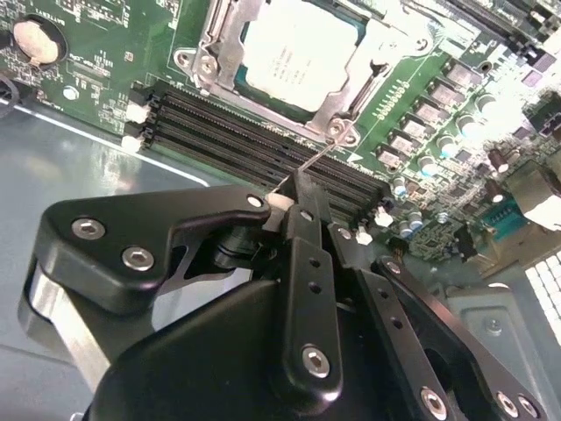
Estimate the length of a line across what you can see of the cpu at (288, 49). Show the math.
True size ≈ 4.5 cm
Edge pixels: (248, 33), (343, 71)
Size in pixels = √((343 − 248)² + (71 − 33)²) = 102 px
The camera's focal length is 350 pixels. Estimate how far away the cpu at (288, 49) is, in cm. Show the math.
Depth = focal length × true size ÷ size in pixels = 350 × 4.5 ÷ 102 = 15.4 cm
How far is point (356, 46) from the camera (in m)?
0.149
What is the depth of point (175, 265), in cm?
9.6
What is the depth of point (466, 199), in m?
0.212
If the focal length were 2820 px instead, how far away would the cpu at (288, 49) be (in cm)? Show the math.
Depth = focal length × true size ÷ size in pixels = 2820 × 4.5 ÷ 102 = 124.4 cm
